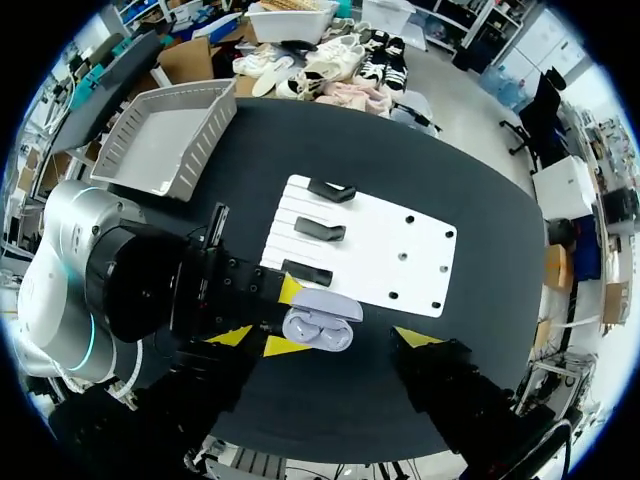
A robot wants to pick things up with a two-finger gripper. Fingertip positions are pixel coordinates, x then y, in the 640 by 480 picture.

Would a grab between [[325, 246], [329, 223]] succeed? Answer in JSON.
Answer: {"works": true}

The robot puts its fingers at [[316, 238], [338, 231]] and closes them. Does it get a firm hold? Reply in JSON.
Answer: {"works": false, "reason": "too_narrow"}

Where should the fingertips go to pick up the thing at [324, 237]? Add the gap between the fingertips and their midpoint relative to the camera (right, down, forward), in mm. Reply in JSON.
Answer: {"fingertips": [[314, 247], [322, 219]], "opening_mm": 42, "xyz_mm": [-8, -26, 299]}

